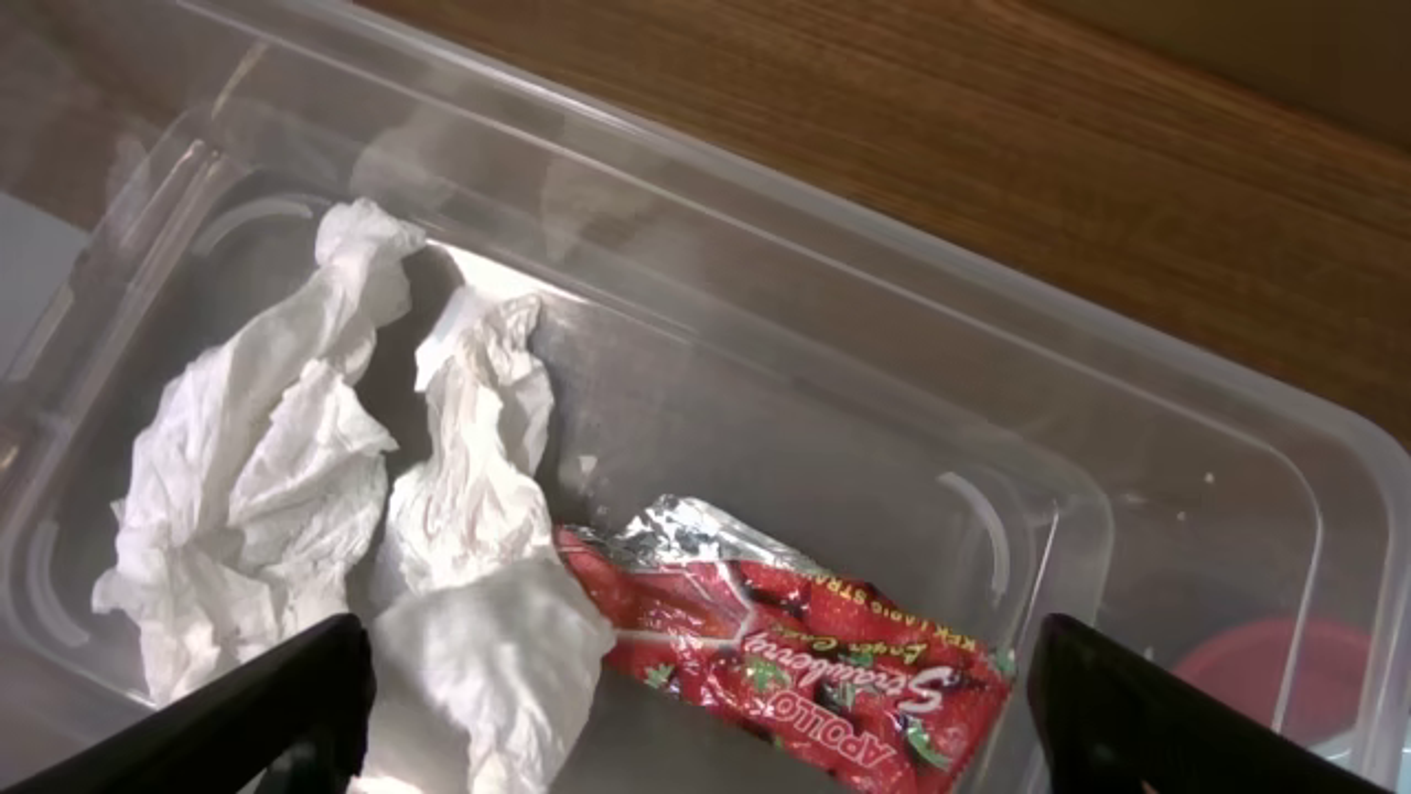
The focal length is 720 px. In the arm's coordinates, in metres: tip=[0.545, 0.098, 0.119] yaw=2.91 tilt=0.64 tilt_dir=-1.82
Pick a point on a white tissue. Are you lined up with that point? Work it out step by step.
White tissue: at (248, 510)
Spot straight below the gripper: (698, 592)
Gap right in the image ≈ -0.116 m
Gap up in the image ≈ 0.020 m
Image right, in the arm's axes = (cos(yaw), sin(yaw)) = (cos(2.91), sin(2.91)) = (-0.973, 0.230)
Image up, in the arm's axes = (-sin(yaw), cos(yaw)) = (-0.230, -0.973)
Move = gap right × image right + gap up × image up = -0.116 × (-0.973, 0.230) + 0.020 × (-0.230, -0.973) = (0.108, -0.046) m
Target = tip + move = (0.545, 0.098) + (0.108, -0.046) = (0.653, 0.052) m
Distance to move = √(0.108² + (-0.046)²) = 0.117 m
Lined up (within 0.02 m)? 0.117 ≥ 0.02, so no
